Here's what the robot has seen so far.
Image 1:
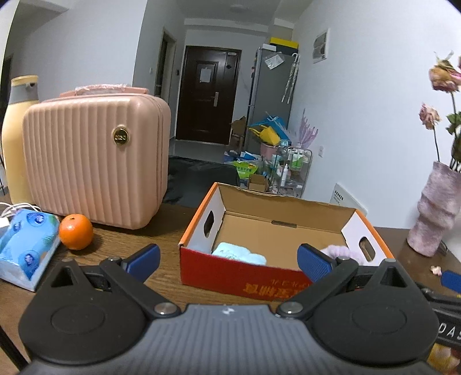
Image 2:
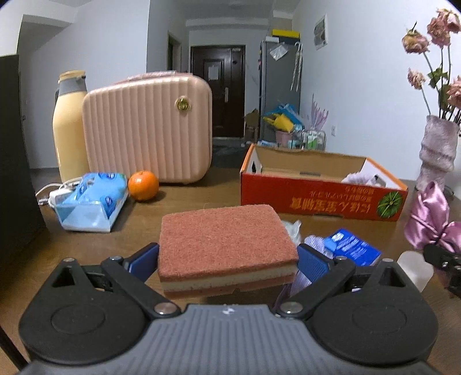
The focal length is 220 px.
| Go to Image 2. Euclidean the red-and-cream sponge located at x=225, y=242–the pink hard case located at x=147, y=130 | 0.36 m |
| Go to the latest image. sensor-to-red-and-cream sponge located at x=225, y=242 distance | 0.14 m |
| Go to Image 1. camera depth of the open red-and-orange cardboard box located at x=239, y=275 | 0.25 m |
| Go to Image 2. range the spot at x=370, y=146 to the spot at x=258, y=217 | 1.35 m |
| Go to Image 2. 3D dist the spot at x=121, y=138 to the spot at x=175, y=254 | 0.39 m |
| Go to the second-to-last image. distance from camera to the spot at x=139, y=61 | 2.13 m |
